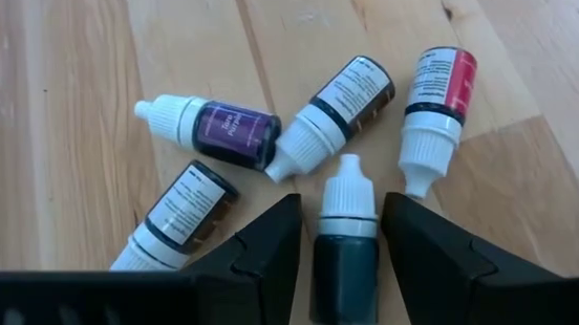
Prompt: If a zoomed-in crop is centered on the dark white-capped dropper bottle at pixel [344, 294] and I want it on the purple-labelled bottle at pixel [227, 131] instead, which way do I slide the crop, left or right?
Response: left

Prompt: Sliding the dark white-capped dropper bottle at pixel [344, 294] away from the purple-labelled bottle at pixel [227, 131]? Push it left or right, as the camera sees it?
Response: right

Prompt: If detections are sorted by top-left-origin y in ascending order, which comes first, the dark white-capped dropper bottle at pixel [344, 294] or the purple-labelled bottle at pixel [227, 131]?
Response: the purple-labelled bottle

